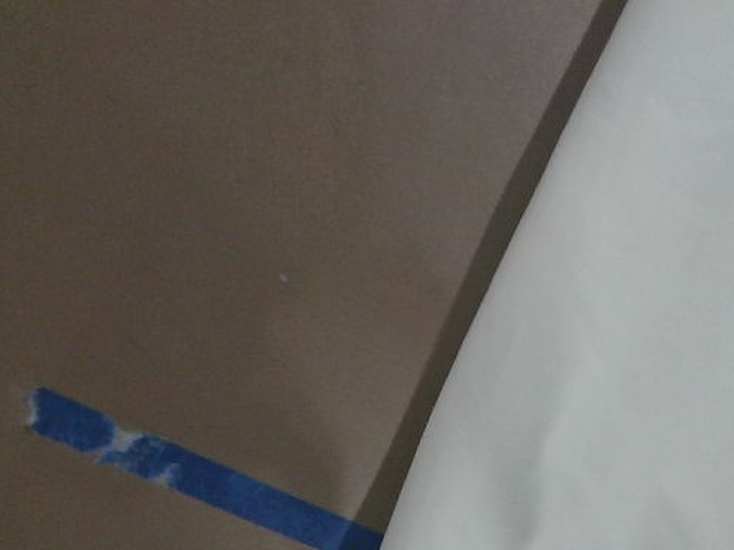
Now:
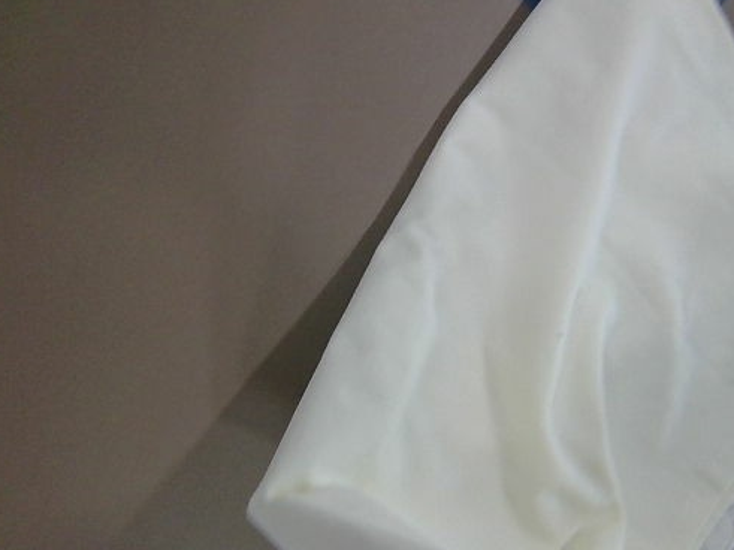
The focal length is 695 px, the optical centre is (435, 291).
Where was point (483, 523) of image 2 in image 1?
out of view
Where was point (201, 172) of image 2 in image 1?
out of view
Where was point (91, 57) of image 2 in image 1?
out of view
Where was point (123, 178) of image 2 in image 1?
out of view
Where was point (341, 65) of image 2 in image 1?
out of view
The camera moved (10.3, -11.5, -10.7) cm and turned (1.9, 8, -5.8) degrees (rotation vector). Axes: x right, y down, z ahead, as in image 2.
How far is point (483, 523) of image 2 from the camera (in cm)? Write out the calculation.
Same point in image 1: out of view, so can't triangulate
Depth ≈ 33.7 cm
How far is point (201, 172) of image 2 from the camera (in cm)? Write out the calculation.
Same point in image 1: out of view, so can't triangulate
Depth ≈ 28.7 cm
